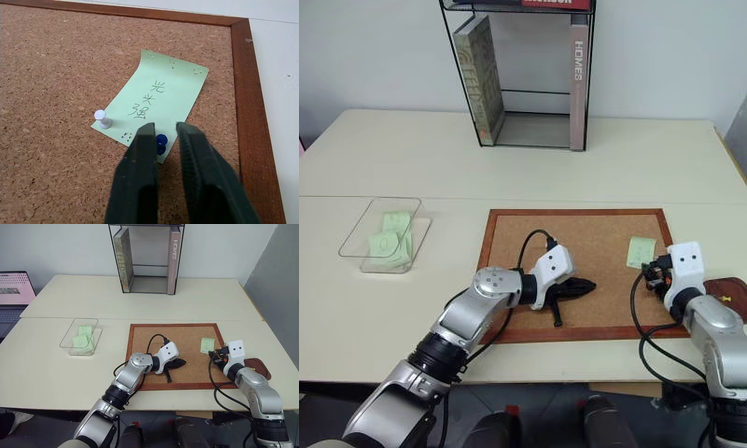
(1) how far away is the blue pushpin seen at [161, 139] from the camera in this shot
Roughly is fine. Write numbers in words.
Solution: Ten centimetres.
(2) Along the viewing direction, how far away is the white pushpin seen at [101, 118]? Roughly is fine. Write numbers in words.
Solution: Ten centimetres.
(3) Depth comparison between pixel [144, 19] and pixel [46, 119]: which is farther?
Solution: Pixel [144, 19].
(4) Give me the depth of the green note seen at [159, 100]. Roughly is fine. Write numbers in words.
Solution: Thirteen centimetres.
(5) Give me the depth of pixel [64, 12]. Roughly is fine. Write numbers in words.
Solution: Twenty centimetres.
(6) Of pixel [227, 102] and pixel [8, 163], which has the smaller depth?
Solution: Pixel [8, 163].
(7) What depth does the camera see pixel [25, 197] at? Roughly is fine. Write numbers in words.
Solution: Nine centimetres.
